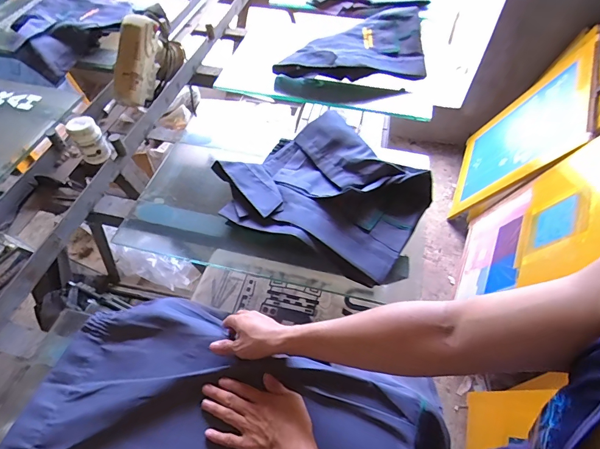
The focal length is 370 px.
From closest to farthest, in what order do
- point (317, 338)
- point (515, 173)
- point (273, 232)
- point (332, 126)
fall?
1. point (317, 338)
2. point (273, 232)
3. point (332, 126)
4. point (515, 173)

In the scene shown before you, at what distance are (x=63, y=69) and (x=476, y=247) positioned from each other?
1.640 metres

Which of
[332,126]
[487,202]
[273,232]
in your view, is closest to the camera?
[273,232]

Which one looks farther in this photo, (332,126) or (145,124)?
(145,124)

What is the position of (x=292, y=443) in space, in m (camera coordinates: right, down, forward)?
(-0.010, 0.292, 0.487)

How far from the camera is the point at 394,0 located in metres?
1.432

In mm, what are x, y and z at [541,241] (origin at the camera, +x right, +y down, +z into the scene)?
(774, 55, 1170)

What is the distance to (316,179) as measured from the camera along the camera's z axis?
2.570 feet

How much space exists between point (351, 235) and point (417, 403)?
11.90 inches

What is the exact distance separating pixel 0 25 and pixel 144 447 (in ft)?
4.850

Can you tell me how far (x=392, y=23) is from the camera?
1.088 meters

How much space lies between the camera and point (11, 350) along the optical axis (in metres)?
0.617

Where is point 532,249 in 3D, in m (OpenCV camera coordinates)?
(0.772, 0.082, 1.218)

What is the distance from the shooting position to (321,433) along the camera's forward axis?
54.0cm

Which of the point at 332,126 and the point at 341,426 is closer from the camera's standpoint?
the point at 341,426

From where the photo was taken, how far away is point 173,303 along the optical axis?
0.670m

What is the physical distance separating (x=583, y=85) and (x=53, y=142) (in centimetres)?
212.7

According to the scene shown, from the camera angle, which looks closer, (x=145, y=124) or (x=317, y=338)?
(x=317, y=338)

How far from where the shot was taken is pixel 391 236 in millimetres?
719

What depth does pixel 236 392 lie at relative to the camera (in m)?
0.557

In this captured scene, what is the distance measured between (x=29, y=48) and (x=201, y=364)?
3.790 ft

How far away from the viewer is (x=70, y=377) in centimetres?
57.7

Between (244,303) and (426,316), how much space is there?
49.1 cm
